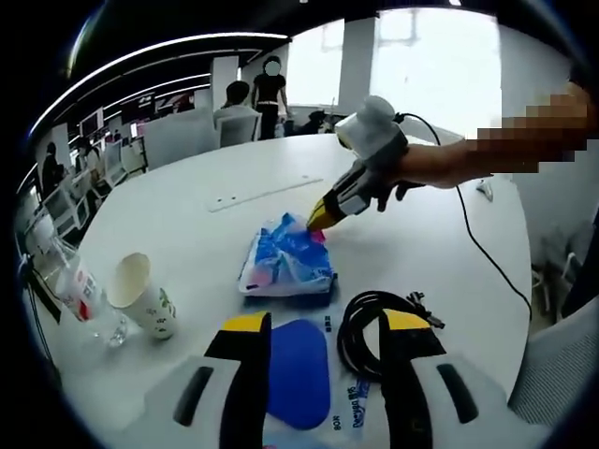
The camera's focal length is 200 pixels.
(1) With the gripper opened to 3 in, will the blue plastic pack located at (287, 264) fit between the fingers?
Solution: No
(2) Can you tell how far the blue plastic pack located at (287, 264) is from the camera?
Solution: About 21.2 cm.
